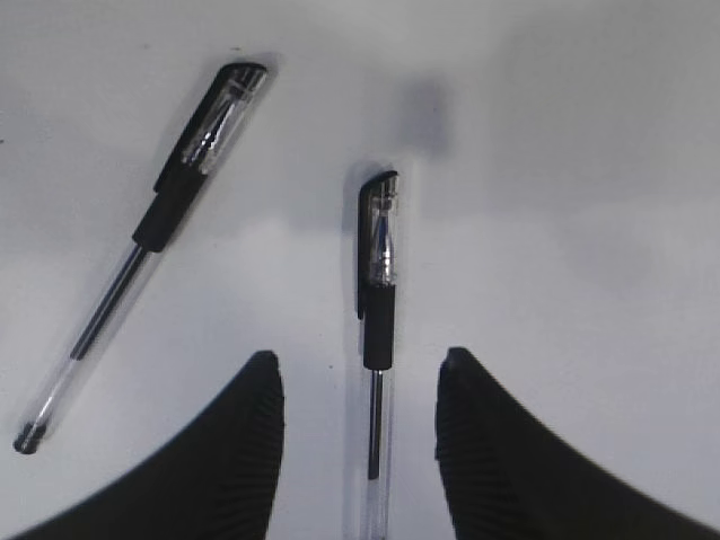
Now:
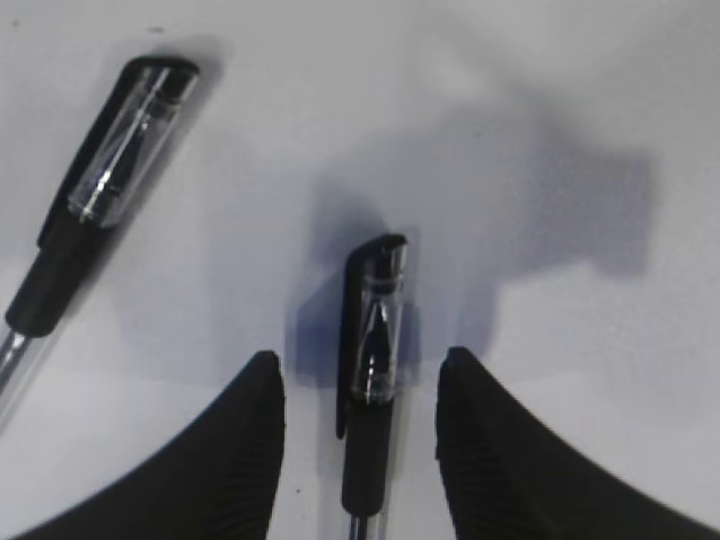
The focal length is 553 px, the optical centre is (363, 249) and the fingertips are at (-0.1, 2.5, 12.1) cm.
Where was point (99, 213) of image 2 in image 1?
[201, 162]
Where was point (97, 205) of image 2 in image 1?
[200, 156]
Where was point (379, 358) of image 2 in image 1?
[386, 253]
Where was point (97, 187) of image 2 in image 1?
[201, 143]
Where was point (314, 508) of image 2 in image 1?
[342, 380]
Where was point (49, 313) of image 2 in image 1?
[164, 234]
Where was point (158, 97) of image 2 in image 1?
[243, 86]
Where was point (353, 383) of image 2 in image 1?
[369, 274]
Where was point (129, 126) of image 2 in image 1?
[223, 105]
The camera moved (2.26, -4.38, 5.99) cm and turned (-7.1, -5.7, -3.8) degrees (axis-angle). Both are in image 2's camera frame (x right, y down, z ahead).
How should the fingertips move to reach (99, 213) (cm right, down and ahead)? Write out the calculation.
Match in image 1: (201, 162)
Lens distortion: small
With the camera's turn undone = (201, 162) rotated by (7.1, 5.7, 3.8) degrees = (264, 84)
Shift in x = 264 - 99 = 165 px
Pixels from centre = 264 - 363 = -99 px
Depth = (focal length * move right - pixels from centre * move ahead) / shift = (553 * 2.26 - (-99) * 5.99) / 165 = (1249.78 - (-593.01)) / 165 = 1842.79 / 165 = 11.2 cm
Right of the camera = (x - centre x) * depth / focal length = (99 - 363) * 11.2 / 553 = -5.3 cm
Down from the camera = (y - centre y) * depth / focal length = (213 - 249) * 11.2 / 553 = -0.7 cm
Offset = (right, down, depth) - fingertips = (-5.3, -0.7, 11.2) - (-0.1, 2.5, 12.1) = (-5.2, -3.2, -0.9) cm
Is that point where the fingertips would close? no
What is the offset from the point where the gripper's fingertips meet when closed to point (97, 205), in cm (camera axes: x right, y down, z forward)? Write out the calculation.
Match in image 1: (200, 156)
Lens distortion: small
With the camera's turn undone = (200, 156) rotated by (7.1, 5.7, 3.8) degrees = (263, 78)
Shift in x = 263 - 97 = 166 px
Pixels from centre = 263 - 363 = -100 px
Depth = (focal length * move right - pixels from centre * move ahead) / shift = (553 * 2.26 - (-100) * 5.99) / 166 = (1249.78 - (-599)) / 166 = 1848.78 / 166 = 11.1 cm
Right of the camera = (x - centre x) * depth / focal length = (97 - 363) * 11.1 / 553 = -5.3 cm
Down from the camera = (y - centre y) * depth / focal length = (205 - 249) * 11.1 / 553 = -0.9 cm
Offset = (right, down, depth) - fingertips = (-5.3, -0.9, 11.1) - (-0.1, 2.5, 12.1) = (-5.2, -3.4, -1.0) cm
Is that point where the fingertips would close? no
